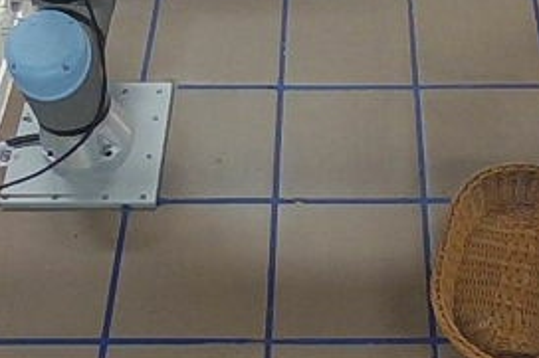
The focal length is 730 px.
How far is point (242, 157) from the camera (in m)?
1.23
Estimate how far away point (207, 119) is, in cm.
126.4
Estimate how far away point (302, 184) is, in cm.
119.8
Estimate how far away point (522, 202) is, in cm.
115.5
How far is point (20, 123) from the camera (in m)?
1.25
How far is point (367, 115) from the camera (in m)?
1.27
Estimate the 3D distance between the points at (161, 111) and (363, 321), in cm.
51.6
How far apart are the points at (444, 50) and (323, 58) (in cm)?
22.3
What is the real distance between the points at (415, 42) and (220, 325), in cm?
64.4
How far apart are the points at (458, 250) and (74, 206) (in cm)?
61.6
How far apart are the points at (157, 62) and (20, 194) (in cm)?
34.5
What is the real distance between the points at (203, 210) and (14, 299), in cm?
31.0
